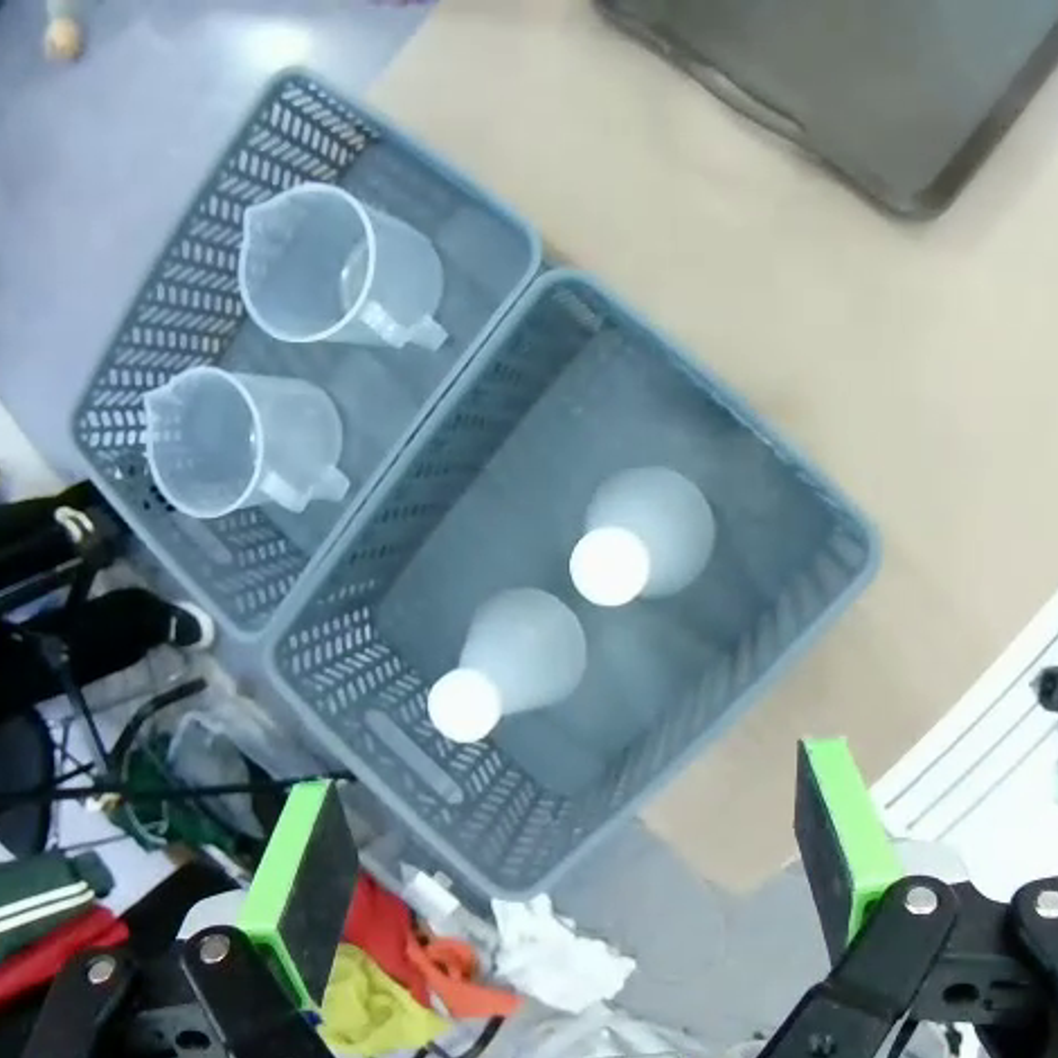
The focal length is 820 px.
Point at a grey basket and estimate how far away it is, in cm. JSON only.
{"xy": [575, 395], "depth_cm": 52.8}
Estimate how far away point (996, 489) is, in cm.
45.2
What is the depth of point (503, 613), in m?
0.515
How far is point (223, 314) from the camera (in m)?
0.570
